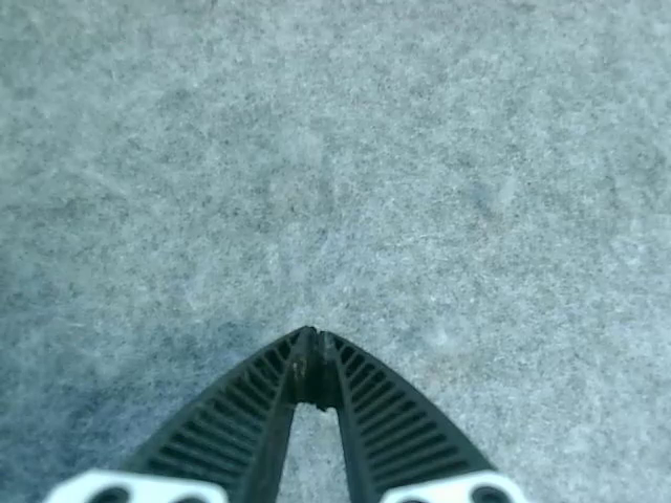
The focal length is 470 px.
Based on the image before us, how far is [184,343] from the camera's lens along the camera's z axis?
0.15 m

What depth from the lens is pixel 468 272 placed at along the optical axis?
0.17 meters

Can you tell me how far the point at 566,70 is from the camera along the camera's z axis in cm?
19.9

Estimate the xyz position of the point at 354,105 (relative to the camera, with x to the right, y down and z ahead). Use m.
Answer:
(0.003, -0.057, 0.185)

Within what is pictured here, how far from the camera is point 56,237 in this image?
0.16 m

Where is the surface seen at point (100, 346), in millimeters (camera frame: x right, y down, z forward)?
(-78, 30, 149)

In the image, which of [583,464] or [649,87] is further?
[649,87]

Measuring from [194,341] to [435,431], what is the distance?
0.295 feet

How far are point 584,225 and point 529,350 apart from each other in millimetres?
53

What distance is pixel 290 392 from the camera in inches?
4.31

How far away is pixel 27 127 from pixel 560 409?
20.9cm

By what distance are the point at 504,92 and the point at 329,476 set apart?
15.7 cm

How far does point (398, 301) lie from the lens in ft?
0.53

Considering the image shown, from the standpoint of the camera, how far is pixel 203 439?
86mm

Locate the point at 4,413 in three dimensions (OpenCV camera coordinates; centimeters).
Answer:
(-10.2, 4.8, 14.0)

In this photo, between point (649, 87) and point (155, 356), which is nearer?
point (155, 356)

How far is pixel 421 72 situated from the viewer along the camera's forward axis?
19.3cm

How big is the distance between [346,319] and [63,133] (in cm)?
12.3

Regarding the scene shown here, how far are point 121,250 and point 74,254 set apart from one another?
1.5 cm

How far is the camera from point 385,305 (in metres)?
0.16
